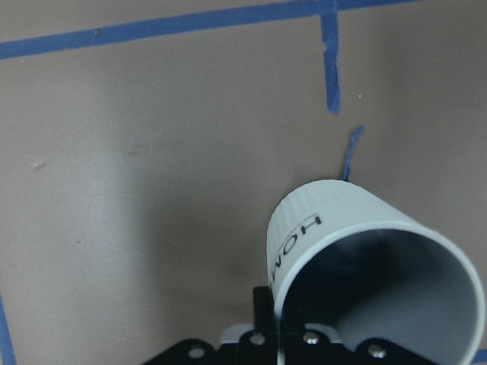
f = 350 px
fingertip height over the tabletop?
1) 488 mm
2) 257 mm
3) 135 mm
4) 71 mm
4
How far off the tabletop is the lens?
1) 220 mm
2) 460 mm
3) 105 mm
1
